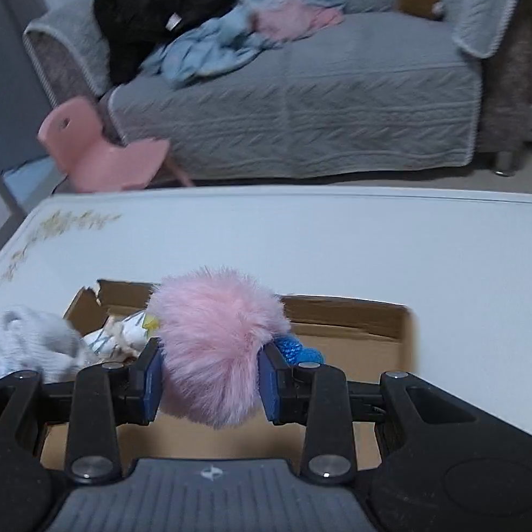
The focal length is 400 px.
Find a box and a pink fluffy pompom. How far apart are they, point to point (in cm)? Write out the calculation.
Box: at (364, 337), depth ~ 29.1 cm
Pink fluffy pompom: at (217, 318), depth ~ 12.9 cm
Offset across the image ~ 12.2 cm
Depth offset = 29.1 - 12.9 = 16.2 cm
Straight-line distance = sqrt(offset across the image**2 + depth offset**2) = sqrt(12.2**2 + 16.2**2) = 20.3 cm
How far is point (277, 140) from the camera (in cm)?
110.3
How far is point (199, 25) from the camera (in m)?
1.072
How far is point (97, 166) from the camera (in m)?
1.169
